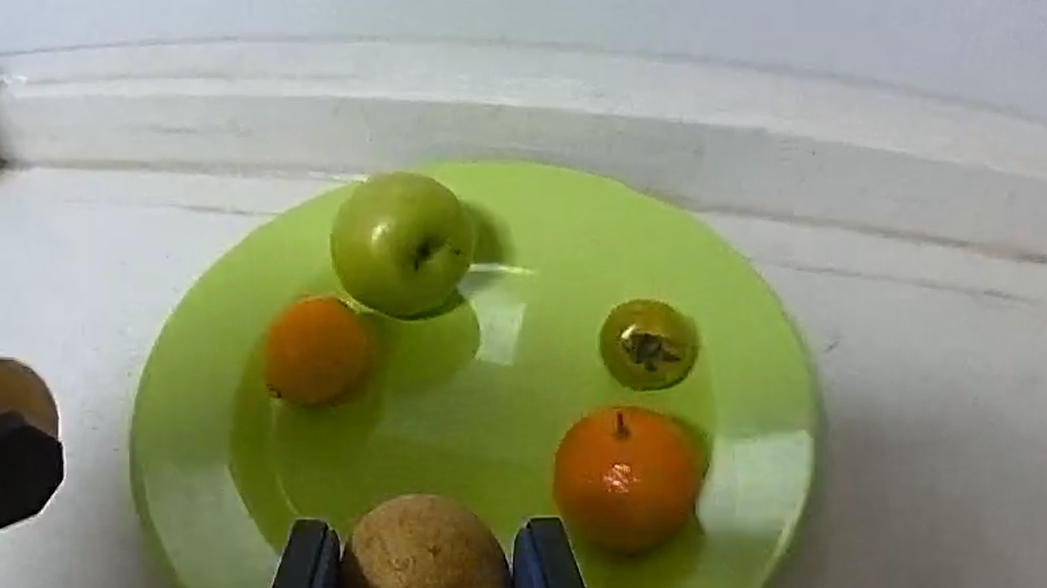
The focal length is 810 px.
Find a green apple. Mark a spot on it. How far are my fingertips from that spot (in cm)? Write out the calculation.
Where the fingertips would meet: at (431, 546), depth ≈ 12.9 cm
Green apple: at (402, 230), depth ≈ 26.9 cm
Forward = object depth - fingertip depth = 26.9 - 12.9 = 14.0 cm
Right of the fingertips ≈ -0.8 cm
Down from the fingertips ≈ -6.7 cm
Distance = √(forward² + right² + down²) = √(14.0² + (-0.8)² + (-6.7)²) = 15.5 cm
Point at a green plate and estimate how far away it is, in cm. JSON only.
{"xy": [468, 402], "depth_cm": 27.0}
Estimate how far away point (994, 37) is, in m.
0.250
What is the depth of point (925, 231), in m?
0.308
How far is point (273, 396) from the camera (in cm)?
27.6
